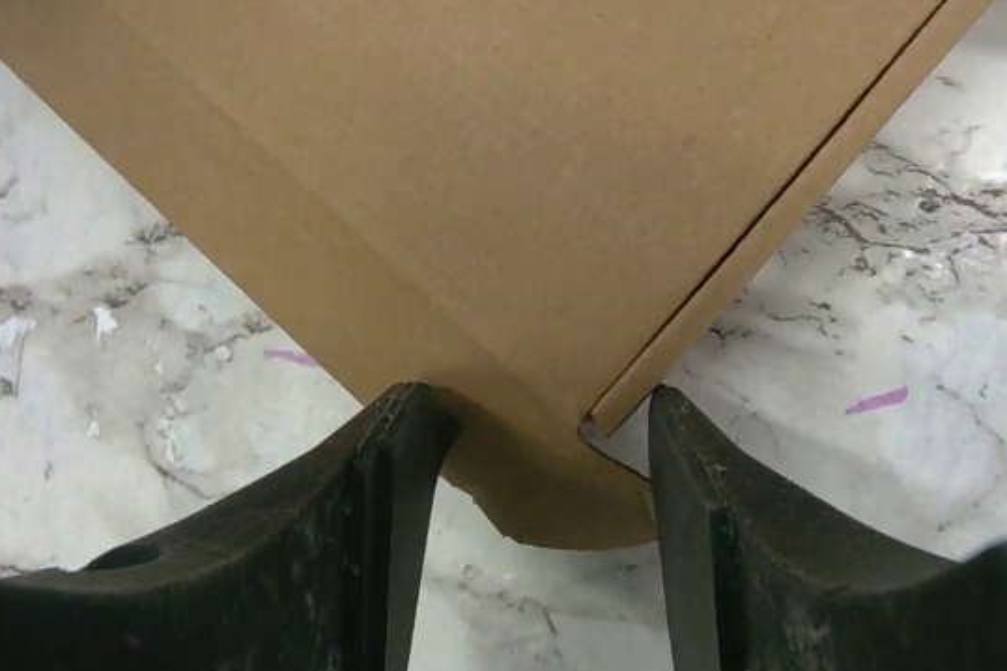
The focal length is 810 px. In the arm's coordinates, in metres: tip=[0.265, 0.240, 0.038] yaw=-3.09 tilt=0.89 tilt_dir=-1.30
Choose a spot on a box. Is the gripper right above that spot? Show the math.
Box: at (488, 81)
Where the gripper would land: (538, 403)
Error right in the image ≈ -0.007 m
Error up in the image ≈ 0.057 m
Image right, in the arm's axes = (cos(yaw), sin(yaw)) = (cos(-3.09), sin(-3.09)) = (-0.999, -0.052)
Image up, in the arm's axes = (-sin(yaw), cos(yaw)) = (0.052, -0.999)
Move = error right × image right + error up × image up = -0.007 × (-0.999, -0.052) + 0.057 × (0.052, -0.999) = (0.010, -0.057) m
Goal = tip + move = (0.265, 0.240) + (0.010, -0.057) = (0.275, 0.183) m
Distance to move = √(0.010² + (-0.057)²) = 0.058 m
Lined up (within 0.02 m)? 0.058 ≥ 0.02, so no
